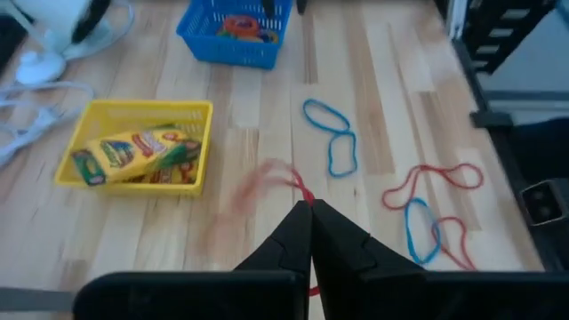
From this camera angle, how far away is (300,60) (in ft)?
1.517

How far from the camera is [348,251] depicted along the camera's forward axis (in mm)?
67

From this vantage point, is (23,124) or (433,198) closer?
(433,198)

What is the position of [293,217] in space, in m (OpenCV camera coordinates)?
(0.002, 0.017, 0.088)

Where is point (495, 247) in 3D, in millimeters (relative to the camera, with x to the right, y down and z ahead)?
(239, 97, 325)

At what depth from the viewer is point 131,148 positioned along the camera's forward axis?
31.0cm

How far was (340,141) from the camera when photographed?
390 mm

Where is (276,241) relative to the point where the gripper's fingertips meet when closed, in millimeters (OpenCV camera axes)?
(-12, 0, -38)

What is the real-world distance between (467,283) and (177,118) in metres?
0.372

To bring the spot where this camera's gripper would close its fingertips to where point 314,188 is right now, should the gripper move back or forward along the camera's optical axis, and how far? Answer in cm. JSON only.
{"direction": "forward", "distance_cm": 24.8}

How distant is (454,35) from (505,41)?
0.216m

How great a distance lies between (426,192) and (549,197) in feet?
0.398

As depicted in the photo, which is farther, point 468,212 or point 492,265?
point 468,212

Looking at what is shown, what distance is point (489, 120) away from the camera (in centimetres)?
40.0

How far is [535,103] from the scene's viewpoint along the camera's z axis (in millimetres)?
1499

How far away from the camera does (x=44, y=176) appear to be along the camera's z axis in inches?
14.15

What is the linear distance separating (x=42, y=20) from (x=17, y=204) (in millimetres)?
249

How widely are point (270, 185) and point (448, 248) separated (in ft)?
0.714

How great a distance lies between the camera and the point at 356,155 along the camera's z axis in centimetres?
38.0

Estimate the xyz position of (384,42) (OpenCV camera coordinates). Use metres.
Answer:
(0.166, -0.204, 0.485)

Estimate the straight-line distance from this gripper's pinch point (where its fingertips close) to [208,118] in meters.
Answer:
0.256

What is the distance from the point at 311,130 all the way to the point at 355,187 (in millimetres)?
99

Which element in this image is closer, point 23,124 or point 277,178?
point 277,178

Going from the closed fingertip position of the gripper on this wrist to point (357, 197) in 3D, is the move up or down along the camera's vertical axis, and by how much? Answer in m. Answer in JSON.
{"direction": "down", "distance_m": 0.024}

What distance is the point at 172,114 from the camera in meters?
0.357
